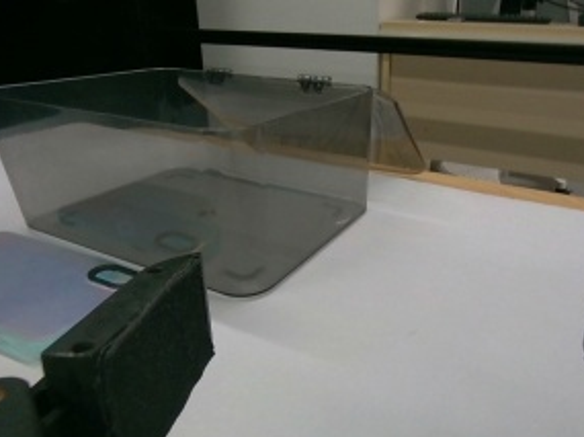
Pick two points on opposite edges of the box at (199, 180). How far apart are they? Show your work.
Physical size ≈ 25.6 cm
Endpoints: (4, 168), (366, 192)
Size in the image = √((366 - 4)² + (192 - 168)²) = 363 px
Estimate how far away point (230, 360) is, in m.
0.213
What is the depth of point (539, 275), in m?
0.287
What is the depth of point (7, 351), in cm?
21.5
